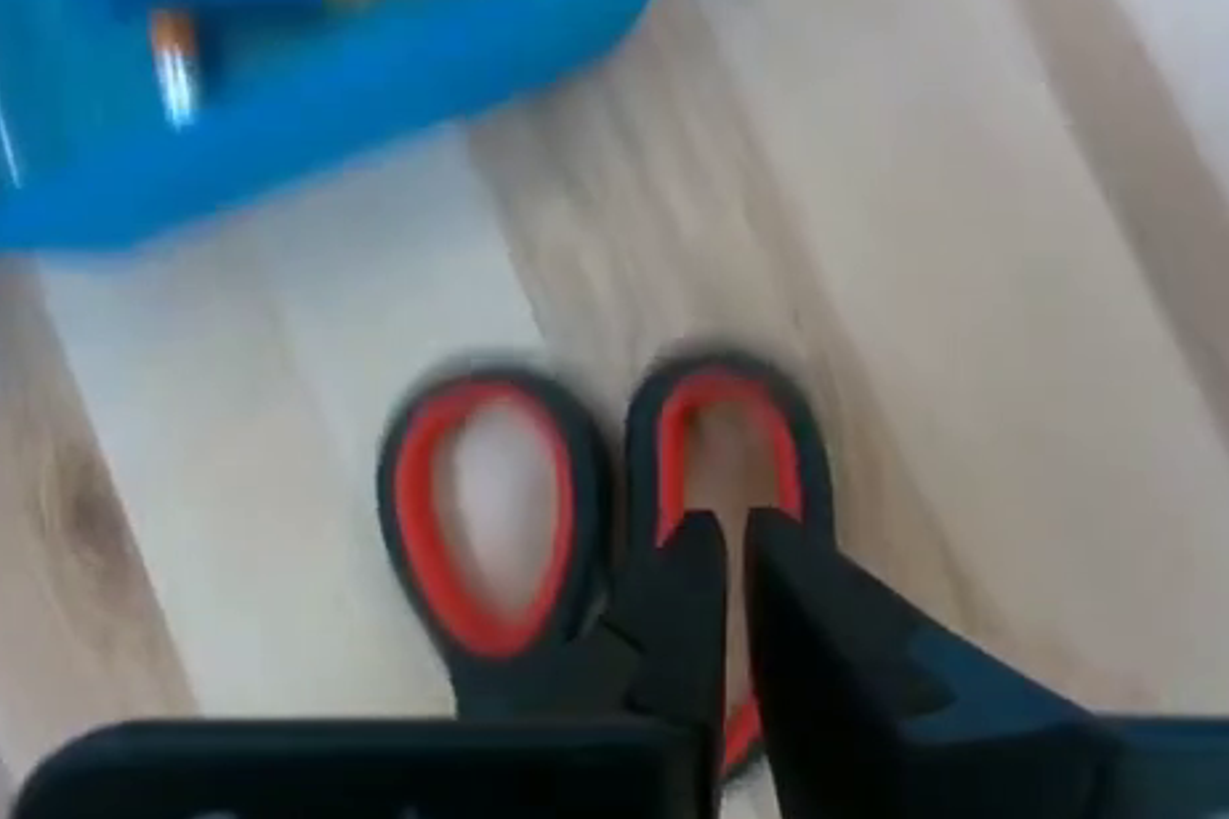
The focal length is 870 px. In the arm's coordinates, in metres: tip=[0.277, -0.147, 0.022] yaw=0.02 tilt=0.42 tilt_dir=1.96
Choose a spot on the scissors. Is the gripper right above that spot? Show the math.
Scissors: at (591, 511)
Where the gripper would land: (746, 521)
Error right in the image ≈ -0.023 m
Error up in the image ≈ 0.002 m
Image right, in the arm's axes = (cos(yaw), sin(yaw)) = (cos(0.02), sin(0.02)) = (1.000, 0.020)
Image up, in the arm's axes = (-sin(yaw), cos(yaw)) = (-0.020, 1.000)
Move = error right × image right + error up × image up = -0.023 × (1.000, 0.020) + 0.002 × (-0.020, 1.000) = (-0.023, 0.002) m
Goal = tip + move = (0.277, -0.147) + (-0.023, 0.002) = (0.254, -0.145) m
Distance to move = √((-0.023)² + 0.002²) = 0.023 m
Lined up (within 0.02 m)? 0.023 ≥ 0.02, so no
